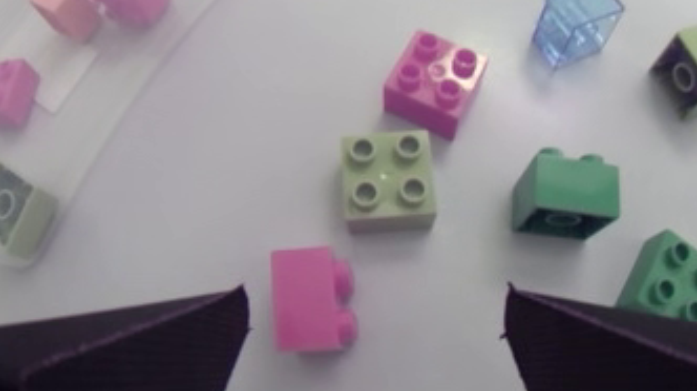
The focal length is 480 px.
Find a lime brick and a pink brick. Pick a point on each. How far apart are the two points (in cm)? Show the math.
Lime brick: pixel (387, 158), depth ≈ 16.7 cm
Pink brick: pixel (313, 276), depth ≈ 14.1 cm
Gap across the image ≈ 4.3 cm
Depth gap = 16.7 − 14.1 = 2.6 cm
Distance = √(gap across the image² + depth gap²) = √(4.3² + 2.6²) = 5.0 cm
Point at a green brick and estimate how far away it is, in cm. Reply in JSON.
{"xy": [565, 194], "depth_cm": 14.7}
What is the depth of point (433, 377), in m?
0.157
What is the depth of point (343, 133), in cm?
19.2
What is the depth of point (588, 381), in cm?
6.9
